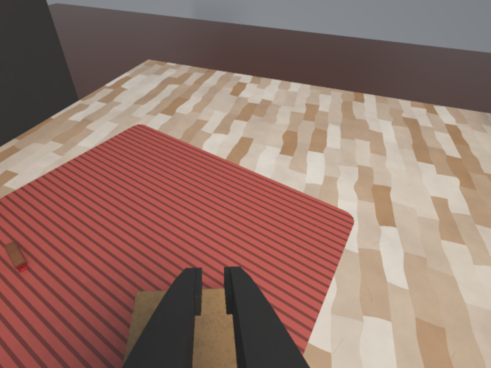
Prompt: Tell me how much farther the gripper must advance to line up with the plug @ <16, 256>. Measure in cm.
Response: 16.2 cm forward.

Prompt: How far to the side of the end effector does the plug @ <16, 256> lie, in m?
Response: About 0.201 m to the left.

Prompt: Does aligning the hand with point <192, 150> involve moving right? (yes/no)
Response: No.

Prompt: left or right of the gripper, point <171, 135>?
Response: Left.

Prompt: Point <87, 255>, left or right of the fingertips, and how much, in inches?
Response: For point <87, 255>: 5.3 in to the left.

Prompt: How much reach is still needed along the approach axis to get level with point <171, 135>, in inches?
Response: 15.1 in forward.

